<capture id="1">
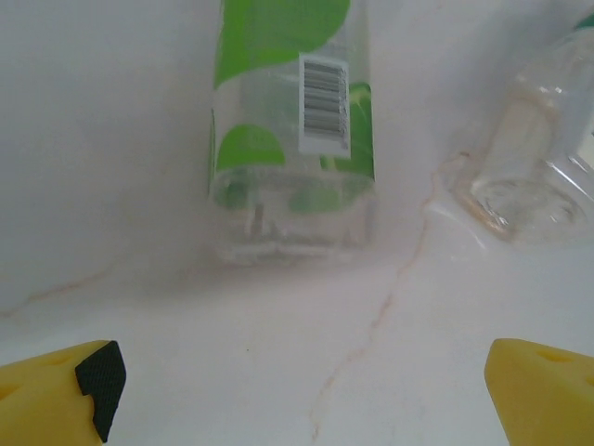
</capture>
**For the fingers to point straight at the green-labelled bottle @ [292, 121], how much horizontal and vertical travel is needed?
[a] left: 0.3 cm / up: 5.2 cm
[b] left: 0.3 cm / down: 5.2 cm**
a

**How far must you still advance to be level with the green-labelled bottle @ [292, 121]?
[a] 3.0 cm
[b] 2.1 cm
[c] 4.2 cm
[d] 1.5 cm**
c

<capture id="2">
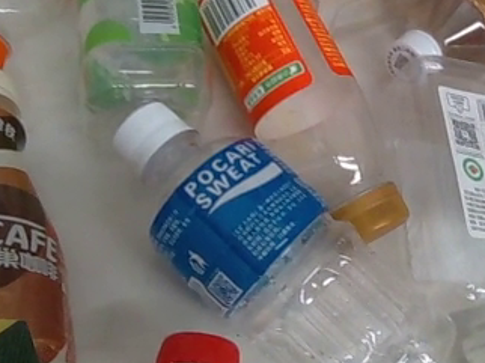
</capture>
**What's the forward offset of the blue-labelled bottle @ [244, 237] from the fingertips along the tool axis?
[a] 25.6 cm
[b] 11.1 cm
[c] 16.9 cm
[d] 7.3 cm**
b

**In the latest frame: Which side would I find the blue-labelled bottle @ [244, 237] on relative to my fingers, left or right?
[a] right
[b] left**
b

